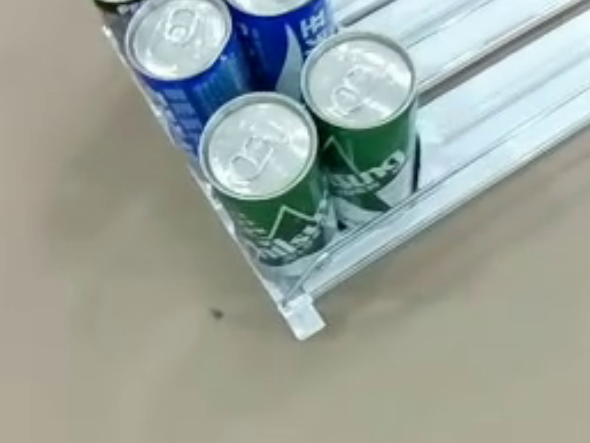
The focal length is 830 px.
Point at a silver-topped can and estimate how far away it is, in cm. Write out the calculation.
Position in the image: (260, 141)
Opposite edges: (227, 209), (315, 159)
Size in pixels = sqrt((315 - 227)^2 + (209 - 159)^2) = 101 px
Physical size: about 4.5 cm
Depth = focal length * physical size / size in pixels = 830 * 4.5 / 101 = 37.0 cm
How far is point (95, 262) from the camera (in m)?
0.498
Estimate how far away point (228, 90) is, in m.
0.395
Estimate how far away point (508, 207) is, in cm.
48.8
